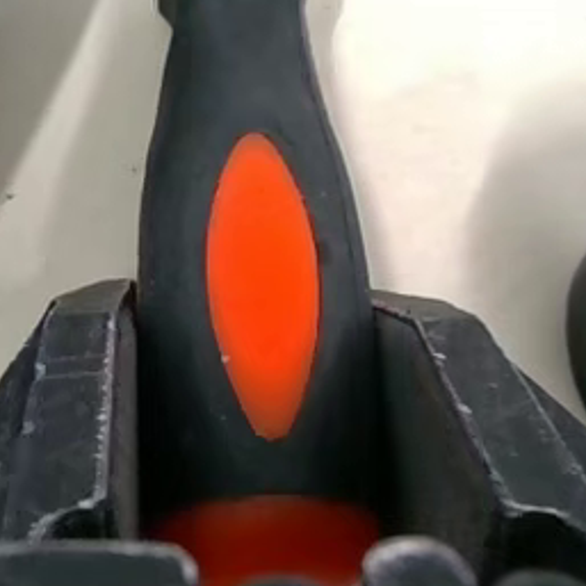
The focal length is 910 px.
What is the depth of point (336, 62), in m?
0.126
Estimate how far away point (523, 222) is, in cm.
11.7
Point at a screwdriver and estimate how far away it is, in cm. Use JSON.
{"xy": [254, 313], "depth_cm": 9.2}
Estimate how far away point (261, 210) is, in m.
0.100
